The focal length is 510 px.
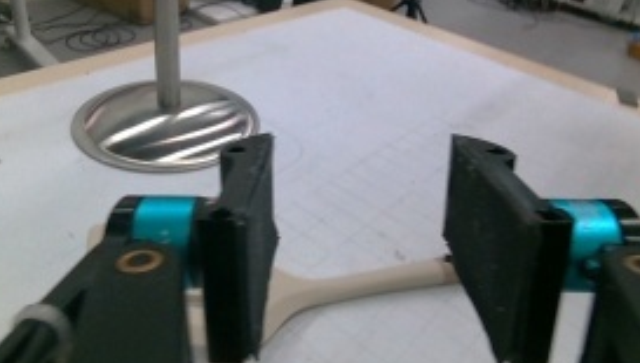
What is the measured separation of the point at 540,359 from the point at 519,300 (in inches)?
0.47

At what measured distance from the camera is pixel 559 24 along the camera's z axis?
3.046 meters

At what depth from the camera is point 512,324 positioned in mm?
76

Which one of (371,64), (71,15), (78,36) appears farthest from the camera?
(71,15)

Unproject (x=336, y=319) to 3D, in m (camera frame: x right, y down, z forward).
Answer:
(0.009, 0.074, 0.279)

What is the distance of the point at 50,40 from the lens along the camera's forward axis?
2.003m

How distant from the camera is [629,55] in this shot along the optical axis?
107.72 inches

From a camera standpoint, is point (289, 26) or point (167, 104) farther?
point (289, 26)

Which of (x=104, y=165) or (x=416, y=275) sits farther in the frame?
(x=104, y=165)

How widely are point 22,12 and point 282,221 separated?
1920 millimetres

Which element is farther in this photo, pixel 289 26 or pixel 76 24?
pixel 76 24

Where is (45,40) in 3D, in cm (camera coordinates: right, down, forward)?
(-110.5, -56.7, 199.6)

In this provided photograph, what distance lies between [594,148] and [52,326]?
0.500 m

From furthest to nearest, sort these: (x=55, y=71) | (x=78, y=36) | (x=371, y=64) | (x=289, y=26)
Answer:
1. (x=78, y=36)
2. (x=289, y=26)
3. (x=371, y=64)
4. (x=55, y=71)

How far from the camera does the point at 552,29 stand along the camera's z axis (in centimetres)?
297.2

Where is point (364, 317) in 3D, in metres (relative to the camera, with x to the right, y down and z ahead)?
(0.024, 0.074, 0.284)

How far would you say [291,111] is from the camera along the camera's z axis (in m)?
0.459

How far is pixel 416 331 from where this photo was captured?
280mm

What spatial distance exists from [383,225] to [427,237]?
3.0cm

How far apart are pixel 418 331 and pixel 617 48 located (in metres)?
3.122

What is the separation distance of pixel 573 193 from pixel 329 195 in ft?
0.649

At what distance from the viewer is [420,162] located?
415mm

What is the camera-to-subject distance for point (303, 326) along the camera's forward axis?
273 millimetres
